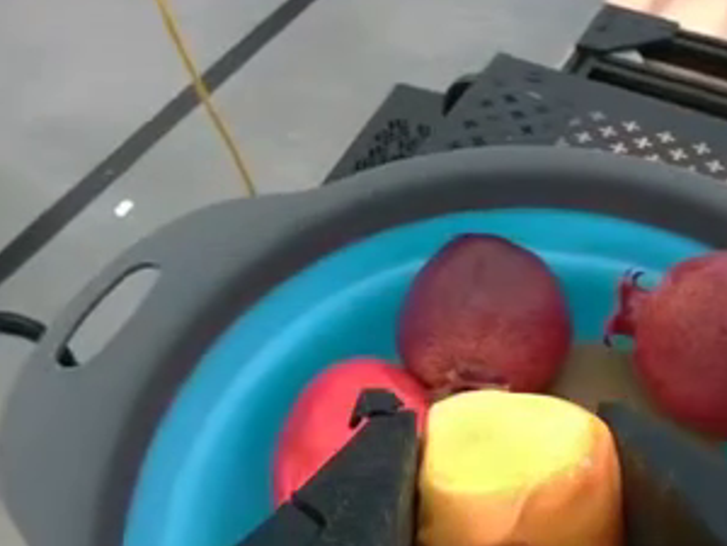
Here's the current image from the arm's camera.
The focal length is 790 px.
The blue bowl located at x=204, y=445 has a depth from the camera of 19.2 cm.
Relative to point x=100, y=406, point x=69, y=40 is further back by 204.5 cm.
The depth of point x=447, y=535 is 7.9 cm.
In camera coordinates, point x=687, y=365 has a depth of 17.3 cm.
From the camera's viewpoint, the closer of point x=8, y=319 and point x=648, y=132 is point x=648, y=132.
distance from point x=69, y=40 to the blue bowl located at x=204, y=445 is roughly 226.3 cm
